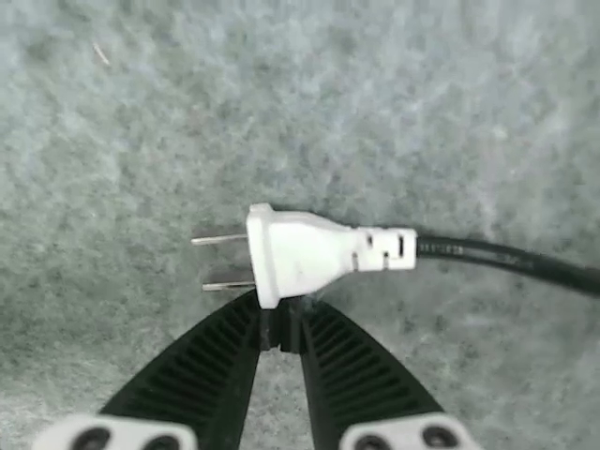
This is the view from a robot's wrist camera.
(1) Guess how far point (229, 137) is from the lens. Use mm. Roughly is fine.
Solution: About 98 mm
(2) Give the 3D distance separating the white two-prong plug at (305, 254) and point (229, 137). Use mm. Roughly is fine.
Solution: About 32 mm
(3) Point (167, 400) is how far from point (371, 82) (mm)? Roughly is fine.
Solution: About 77 mm
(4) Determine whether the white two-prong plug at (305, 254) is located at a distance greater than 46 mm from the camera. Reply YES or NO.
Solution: YES
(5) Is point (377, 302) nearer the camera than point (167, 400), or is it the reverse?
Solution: Point (167, 400)
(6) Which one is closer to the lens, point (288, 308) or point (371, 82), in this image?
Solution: Point (371, 82)
